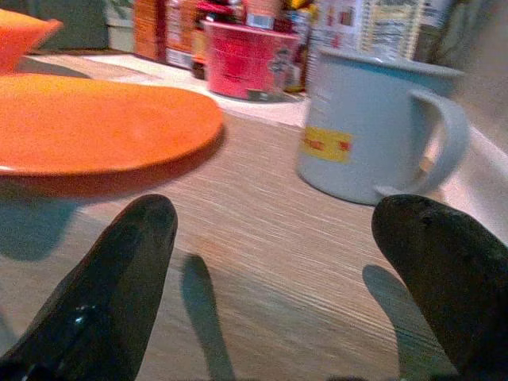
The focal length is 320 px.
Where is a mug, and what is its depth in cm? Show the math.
Pixel: (373, 128)
Edges: (305, 117), (467, 147)
Size in the image = sqrt((467 - 305)**2 + (147 - 117)**2) = 165 px
True size ~ 8.9 cm
Depth = focal length * true size / size in the image = 320 * 8.9 / 165 = 17.3 cm
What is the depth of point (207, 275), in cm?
13.2
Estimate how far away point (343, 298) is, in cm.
12.2
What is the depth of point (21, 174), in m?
0.129
